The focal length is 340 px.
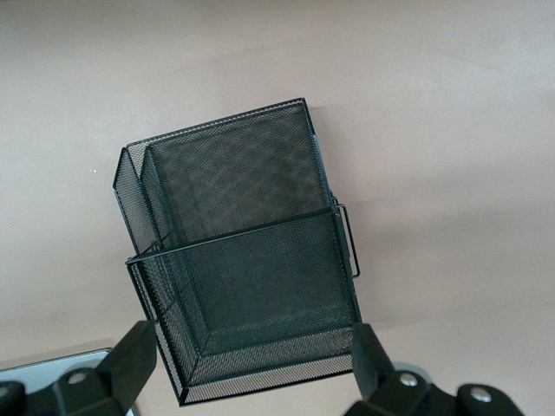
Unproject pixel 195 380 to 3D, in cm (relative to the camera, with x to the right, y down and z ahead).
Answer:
(-11.4, 23.2, 45.1)

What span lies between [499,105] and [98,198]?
0.62 metres

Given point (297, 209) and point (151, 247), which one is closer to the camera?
point (151, 247)

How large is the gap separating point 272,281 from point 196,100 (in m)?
0.30

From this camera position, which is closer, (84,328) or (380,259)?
(380,259)

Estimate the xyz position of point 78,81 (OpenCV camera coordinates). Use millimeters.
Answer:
(-298, -189, 492)

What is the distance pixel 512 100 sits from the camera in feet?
1.57

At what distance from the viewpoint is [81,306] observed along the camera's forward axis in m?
0.56

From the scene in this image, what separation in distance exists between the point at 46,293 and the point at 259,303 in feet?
1.19

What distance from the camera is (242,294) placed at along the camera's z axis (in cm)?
54.5

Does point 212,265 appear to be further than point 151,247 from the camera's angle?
Yes

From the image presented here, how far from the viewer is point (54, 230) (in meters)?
0.54

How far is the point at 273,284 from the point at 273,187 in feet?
0.51

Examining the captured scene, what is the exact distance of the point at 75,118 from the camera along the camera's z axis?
1.649 feet

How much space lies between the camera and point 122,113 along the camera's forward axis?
0.50m

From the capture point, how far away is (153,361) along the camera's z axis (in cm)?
14.7

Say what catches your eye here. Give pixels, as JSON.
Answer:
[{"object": "black mesh basket", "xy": [238, 251]}]

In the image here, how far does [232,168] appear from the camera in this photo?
0.51 meters
